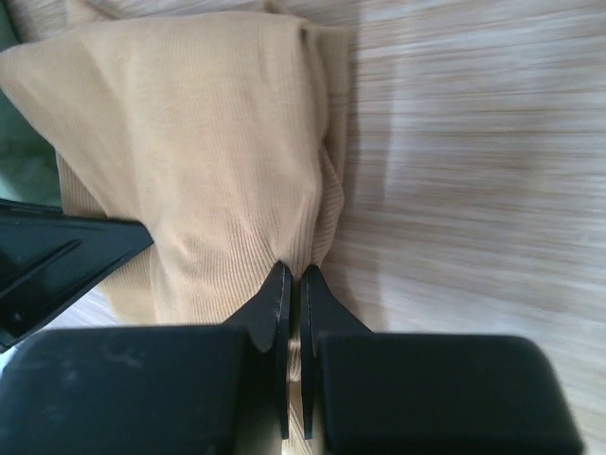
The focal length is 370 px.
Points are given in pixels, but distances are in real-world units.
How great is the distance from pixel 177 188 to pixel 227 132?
44mm

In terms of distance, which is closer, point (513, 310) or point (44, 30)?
point (513, 310)

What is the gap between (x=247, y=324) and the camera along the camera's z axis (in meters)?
0.084

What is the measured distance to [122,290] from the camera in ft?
0.725

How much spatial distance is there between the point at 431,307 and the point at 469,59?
8.5 centimetres

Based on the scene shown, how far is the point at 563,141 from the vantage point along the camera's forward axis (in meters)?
0.095

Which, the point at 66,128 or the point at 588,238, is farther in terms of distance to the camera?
the point at 66,128

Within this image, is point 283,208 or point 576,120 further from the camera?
point 283,208

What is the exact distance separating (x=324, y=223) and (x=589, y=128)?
80mm

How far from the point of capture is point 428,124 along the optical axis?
0.113 metres

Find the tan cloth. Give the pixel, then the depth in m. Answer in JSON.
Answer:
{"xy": [190, 142], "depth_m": 0.149}

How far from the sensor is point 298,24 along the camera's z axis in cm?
11.2

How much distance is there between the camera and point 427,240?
128mm

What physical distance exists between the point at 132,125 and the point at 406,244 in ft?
0.432

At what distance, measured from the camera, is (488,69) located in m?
0.098

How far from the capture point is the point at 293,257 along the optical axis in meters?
0.131

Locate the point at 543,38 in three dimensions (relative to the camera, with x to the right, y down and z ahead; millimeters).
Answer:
(58, -46, 89)

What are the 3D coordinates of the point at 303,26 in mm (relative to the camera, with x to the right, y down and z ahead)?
(0, -61, 112)
